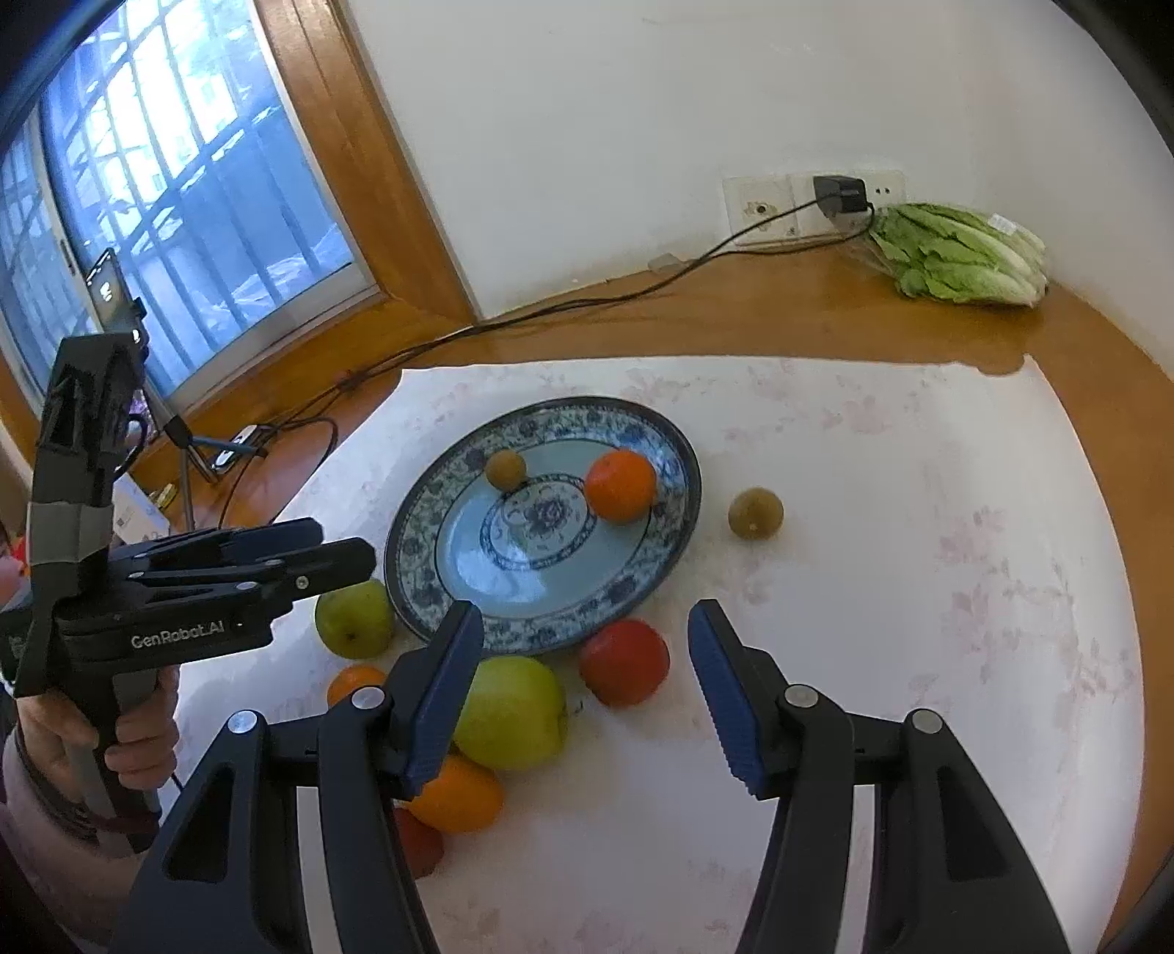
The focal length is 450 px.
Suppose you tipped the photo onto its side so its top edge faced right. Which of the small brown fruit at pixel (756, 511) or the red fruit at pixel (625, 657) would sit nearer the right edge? the small brown fruit
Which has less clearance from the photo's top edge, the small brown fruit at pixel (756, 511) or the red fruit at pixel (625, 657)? the small brown fruit
